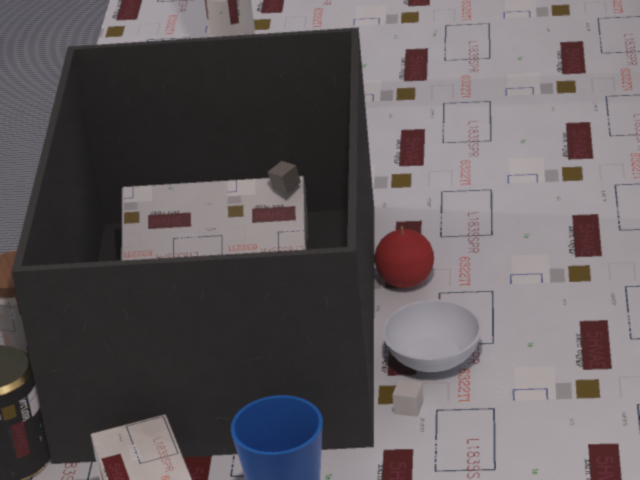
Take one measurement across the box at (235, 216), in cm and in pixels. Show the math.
Physical size ≈ 19.0 cm
Endpoints: (122, 223), (306, 212)
Size in the image = √((306 − 122)² + (223 − 212)²) = 184 px
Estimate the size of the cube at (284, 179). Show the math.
Physical size ≈ 3.1 cm
Endpoints: (279, 163), (289, 191)
Size in the image = √((289 − 279)² + (191 − 163)²) = 30 px
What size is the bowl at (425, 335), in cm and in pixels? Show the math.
Physical size ≈ 9.3 cm
Endpoints: (383, 335), (480, 335)
Size in the image = 480 − 383 = 97 px
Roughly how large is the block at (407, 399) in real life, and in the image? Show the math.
Physical size ≈ 3.2 cm
Endpoints: (406, 415), (410, 381)
Size in the image = √((410 − 406)² + (415 − 381)²) = 34 px
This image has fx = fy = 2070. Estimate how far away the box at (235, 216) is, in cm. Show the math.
Distance from the camera = focal length × physical size / size in the image = 2070 × 19.0 / 184 = 213.8 cm
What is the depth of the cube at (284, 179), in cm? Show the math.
Distance from the camera = focal length × physical size / size in the image = 2070 × 3.1 / 30 = 213.9 cm
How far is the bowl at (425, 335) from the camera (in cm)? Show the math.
Distance from the camera = focal length × physical size / size in the image = 2070 × 9.3 / 97 = 198.5 cm
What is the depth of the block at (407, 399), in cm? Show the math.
Distance from the camera = focal length × physical size / size in the image = 2070 × 3.2 / 34 = 194.8 cm
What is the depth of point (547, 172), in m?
2.259
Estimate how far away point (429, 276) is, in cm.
211.8
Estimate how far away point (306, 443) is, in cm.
175.7
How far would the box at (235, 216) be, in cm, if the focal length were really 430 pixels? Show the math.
Distance from the camera = focal length × physical size / size in the image = 430 × 19.0 / 184 = 44.4 cm
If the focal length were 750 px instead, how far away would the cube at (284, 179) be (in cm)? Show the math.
Distance from the camera = focal length × physical size / size in the image = 750 × 3.1 / 30 = 77.5 cm
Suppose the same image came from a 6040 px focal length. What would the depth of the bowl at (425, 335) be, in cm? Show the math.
Distance from the camera = focal length × physical size / size in the image = 6040 × 9.3 / 97 = 579.1 cm
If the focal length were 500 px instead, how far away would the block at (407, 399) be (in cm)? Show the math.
Distance from the camera = focal length × physical size / size in the image = 500 × 3.2 / 34 = 47.1 cm
